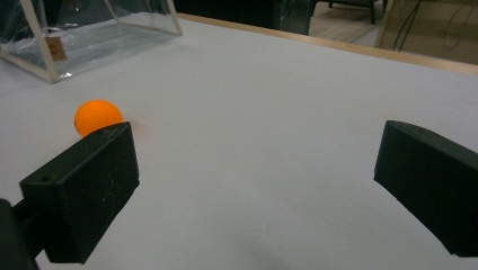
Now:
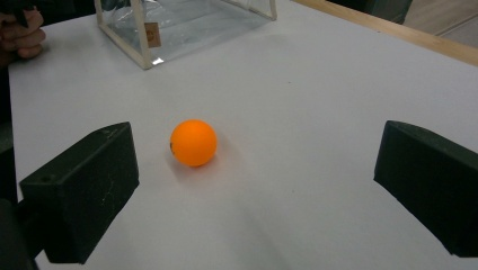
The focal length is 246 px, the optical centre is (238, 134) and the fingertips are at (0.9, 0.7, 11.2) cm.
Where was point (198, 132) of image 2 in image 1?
[101, 107]
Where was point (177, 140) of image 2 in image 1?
[80, 117]
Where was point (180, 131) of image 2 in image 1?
[83, 109]
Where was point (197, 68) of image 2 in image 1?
[108, 75]
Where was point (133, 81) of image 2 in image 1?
[40, 93]
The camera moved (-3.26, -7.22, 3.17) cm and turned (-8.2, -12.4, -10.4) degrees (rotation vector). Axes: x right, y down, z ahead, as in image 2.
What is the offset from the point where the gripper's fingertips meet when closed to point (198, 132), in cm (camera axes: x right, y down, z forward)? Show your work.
In image 1: (101, 107)
Lens distortion: small
With the camera's turn undone = (101, 107) rotated by (8.2, 12.4, 10.4) degrees = (170, 56)
Shift in y = 56 - 132 = -76 px
Pixels from centre = 56 - 134 = -78 px
Depth = (focal length * move down - pixels from centre * move ahead) / shift = (246 * (-7.22) - (-78) * 3.17) / (-76) = (-1776.12 - (-247.26)) / (-76) = -1528.86 / (-76) = 20.1 cm
Right of the camera = (x - centre x) * depth / focal length = (198 - 238) * 20.1 / 246 = -3.3 cm
Down from the camera = (y - centre y) * depth / focal length = (132 - 134) * 20.1 / 246 = -0.2 cm
Offset = (right, down, depth) - fingertips = (-3.3, -0.2, 20.1) - (0.9, 0.7, 11.2) = (-4.2, -0.9, 8.9) cm
Between the fingers? no
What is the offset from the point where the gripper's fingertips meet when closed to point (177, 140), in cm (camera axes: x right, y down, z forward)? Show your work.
In image 1: (80, 117)
Lens distortion: small
With the camera's turn undone = (80, 117) rotated by (8.2, 12.4, 10.4) degrees = (152, 63)
Shift in y = 63 - 140 = -77 px
Pixels from centre = 63 - 134 = -71 px
Depth = (focal length * move down - pixels from centre * move ahead) / shift = (246 * (-7.22) - (-71) * 3.17) / (-77) = (-1776.12 - (-225.07)) / (-77) = -1551.05 / (-77) = 20.1 cm
Right of the camera = (x - centre x) * depth / focal length = (177 - 238) * 20.1 / 246 = -5.0 cm
Down from the camera = (y - centre y) * depth / focal length = (140 - 134) * 20.1 / 246 = 0.5 cm
Offset = (right, down, depth) - fingertips = (-5.0, 0.5, 20.1) - (0.9, 0.7, 11.2) = (-5.9, -0.2, 8.9) cm
Between the fingers? no
